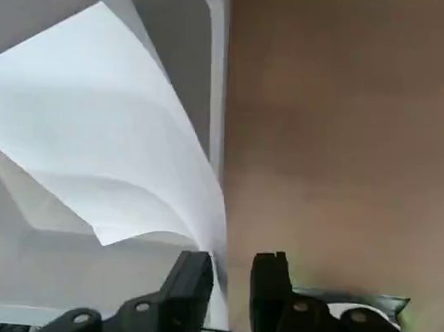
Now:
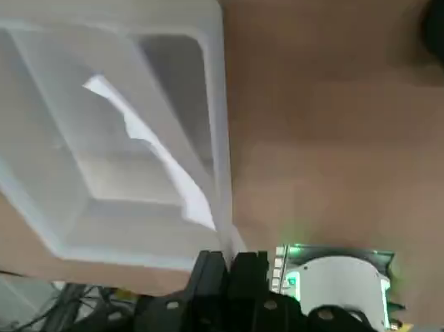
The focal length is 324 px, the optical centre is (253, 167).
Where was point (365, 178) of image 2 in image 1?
[393, 216]
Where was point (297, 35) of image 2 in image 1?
[338, 20]
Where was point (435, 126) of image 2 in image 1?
out of view
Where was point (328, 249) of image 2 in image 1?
[332, 292]
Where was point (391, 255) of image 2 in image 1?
[406, 299]
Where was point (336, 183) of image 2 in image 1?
[355, 220]
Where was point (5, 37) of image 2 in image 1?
out of view
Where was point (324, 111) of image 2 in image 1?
[357, 130]
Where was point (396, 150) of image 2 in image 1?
[441, 184]
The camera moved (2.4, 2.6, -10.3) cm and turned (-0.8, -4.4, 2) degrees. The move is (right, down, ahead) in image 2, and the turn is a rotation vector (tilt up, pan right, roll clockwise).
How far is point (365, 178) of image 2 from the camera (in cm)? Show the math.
Match in image 1: (393, 216)
Lens distortion: small
Corrected for the turn = (393, 216) rotated by (0.8, 4.4, -2) degrees = (425, 208)
Disparity in x = 425 − 365 = 60 px
Pixels from centre = 425 − 253 = 172 px
Depth = (focal length × move right − pixels from centre × move ahead) / disparity = (324 × 2.4 − 172 × (-10.3)) / 60 = (777.6 − (-1771.6)) / 60 = 2549.2 / 60 = 42.5 cm
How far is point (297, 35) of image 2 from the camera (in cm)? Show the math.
Match in image 1: (338, 20)
Lens distortion: small
Corrected for the turn = (338, 20) rotated by (0.8, 4.4, -2) degrees = (360, 8)
Disparity in x = 360 − 297 = 63 px
Pixels from centre = 360 − 253 = 107 px
Depth = (focal length × move right − pixels from centre × move ahead) / disparity = (324 × 2.4 − 107 × (-10.3)) / 63 = (777.6 − (-1102.1)) / 63 = 1879.7 / 63 = 29.8 cm
